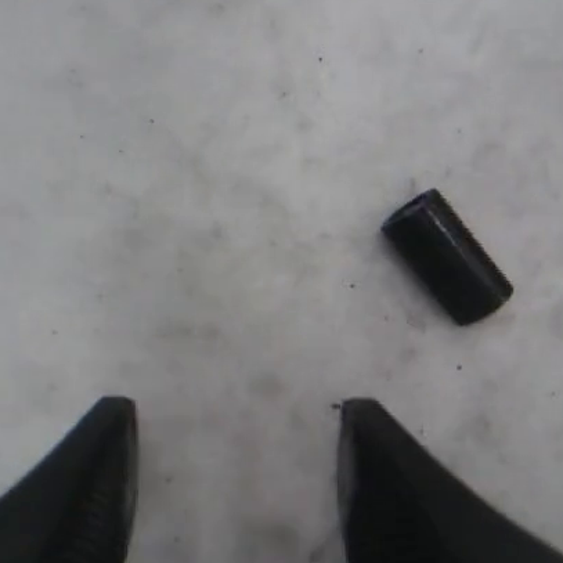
How long is the loose sleeve? Approximately 3.6 centimeters.
Grasp planning: width of the loose sleeve? Approximately 1.8 centimeters.
